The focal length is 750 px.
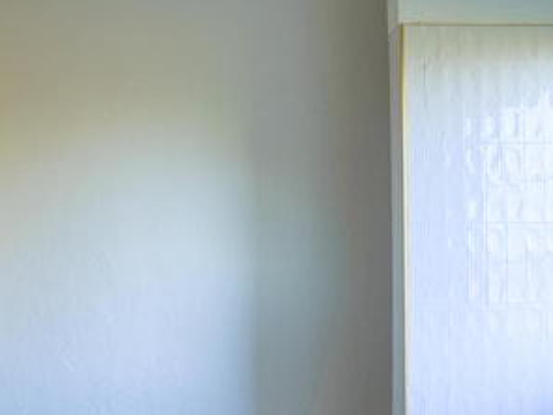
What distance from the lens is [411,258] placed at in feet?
8.95

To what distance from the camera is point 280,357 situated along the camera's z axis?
318 centimetres

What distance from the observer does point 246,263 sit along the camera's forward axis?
320 cm

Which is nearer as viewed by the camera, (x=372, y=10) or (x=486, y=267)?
(x=486, y=267)

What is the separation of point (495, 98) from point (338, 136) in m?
0.69

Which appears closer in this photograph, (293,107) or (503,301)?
(503,301)

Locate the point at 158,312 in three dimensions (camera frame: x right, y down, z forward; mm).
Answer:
(-497, 443, 3125)

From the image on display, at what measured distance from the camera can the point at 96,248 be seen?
3.11 meters

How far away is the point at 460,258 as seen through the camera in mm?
2755

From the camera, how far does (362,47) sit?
11.1 feet

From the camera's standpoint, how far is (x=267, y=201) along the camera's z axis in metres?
3.23

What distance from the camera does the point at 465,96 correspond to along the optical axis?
2816 mm

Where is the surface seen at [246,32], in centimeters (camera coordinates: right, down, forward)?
(-14, -74, 330)

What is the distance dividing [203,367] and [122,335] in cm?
37

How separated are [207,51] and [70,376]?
1.50 metres

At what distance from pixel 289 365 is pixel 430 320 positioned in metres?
0.72

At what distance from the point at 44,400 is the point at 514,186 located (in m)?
2.00

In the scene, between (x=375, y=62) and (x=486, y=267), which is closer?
(x=486, y=267)

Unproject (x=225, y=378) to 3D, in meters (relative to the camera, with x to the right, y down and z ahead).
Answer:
(-0.21, 0.72, 3.14)

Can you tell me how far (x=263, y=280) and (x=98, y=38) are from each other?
1.25 meters

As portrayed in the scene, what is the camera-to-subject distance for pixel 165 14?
326 centimetres
